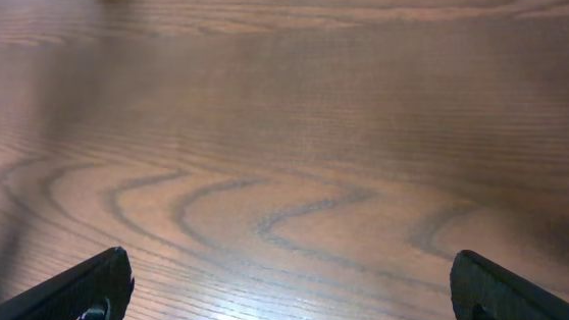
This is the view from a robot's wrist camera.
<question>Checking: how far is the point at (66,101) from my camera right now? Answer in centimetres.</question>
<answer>approx. 45.4 cm</answer>
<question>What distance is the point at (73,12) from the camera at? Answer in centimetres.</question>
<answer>approx. 51.7 cm</answer>
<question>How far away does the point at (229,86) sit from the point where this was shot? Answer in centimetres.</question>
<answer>approx. 37.3 cm</answer>
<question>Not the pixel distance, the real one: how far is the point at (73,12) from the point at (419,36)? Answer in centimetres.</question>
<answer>approx. 51.8 cm</answer>
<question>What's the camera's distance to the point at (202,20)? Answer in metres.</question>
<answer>approx. 0.421 m</answer>
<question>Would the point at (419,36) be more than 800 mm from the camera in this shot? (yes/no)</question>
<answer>no</answer>
